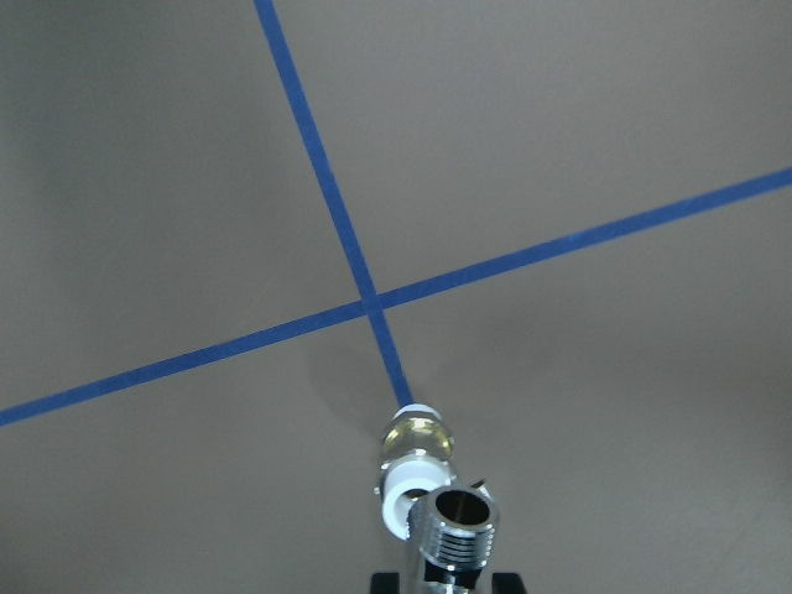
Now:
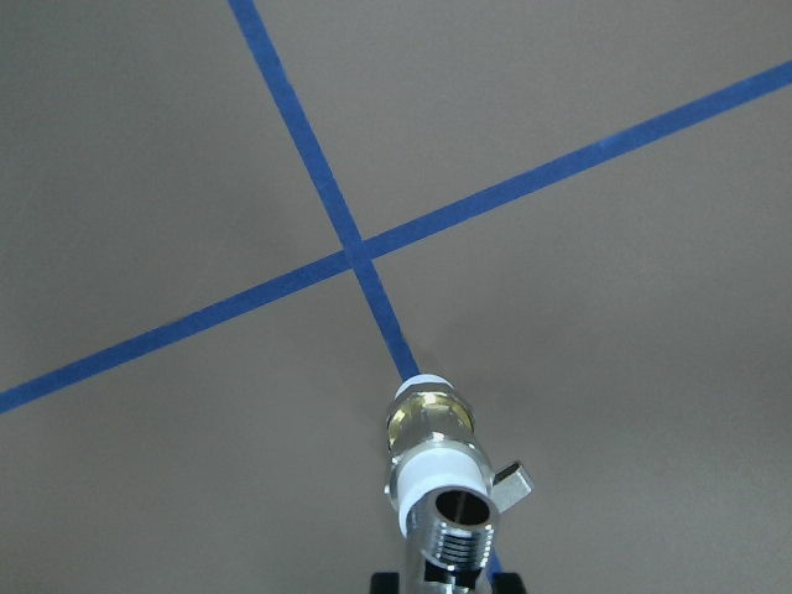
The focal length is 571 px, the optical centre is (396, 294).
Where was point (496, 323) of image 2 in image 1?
[478, 369]
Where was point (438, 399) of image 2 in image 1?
[425, 424]
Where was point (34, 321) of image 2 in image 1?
[115, 332]
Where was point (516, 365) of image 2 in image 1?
[491, 404]
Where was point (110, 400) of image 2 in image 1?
[166, 400]
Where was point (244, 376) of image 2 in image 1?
[273, 392]
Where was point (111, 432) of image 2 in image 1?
[164, 426]
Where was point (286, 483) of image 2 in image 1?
[298, 481]
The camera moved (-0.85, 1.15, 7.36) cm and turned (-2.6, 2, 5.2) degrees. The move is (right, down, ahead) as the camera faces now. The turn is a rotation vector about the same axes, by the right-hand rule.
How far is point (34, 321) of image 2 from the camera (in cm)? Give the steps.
Match in image 1: (115, 332)
Lens distortion: small
Without the rotation = (115, 332) rotated by (2.6, -2, -5.2) degrees = (94, 333)
Disparity in x = 94 − 34 = 60 px
Pixels from centre = 94 − 396 = -302 px
Depth = (focal length × move right − pixels from centre × move ahead) ÷ disparity = (571 × (-0.85) − (-302) × 7.36) ÷ 60 = (-485.35 − (-2222.72)) ÷ 60 = 1737.37 ÷ 60 = 29.0 cm
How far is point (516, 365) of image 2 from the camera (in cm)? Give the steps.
Match in image 1: (491, 404)
Lens distortion: small
Without the rotation = (491, 404) rotated by (2.6, -2, -5.2) degrees = (478, 369)
Disparity in x = 478 − 516 = -38 px
Pixels from centre = 478 − 396 = 82 px
Depth = (focal length × move right − pixels from centre × move ahead) ÷ disparity = (571 × (-0.85) − 82 × 7.36) ÷ (-38) = (-485.35 − 603.52) ÷ (-38) = -1088.87 ÷ (-38) = 28.7 cm
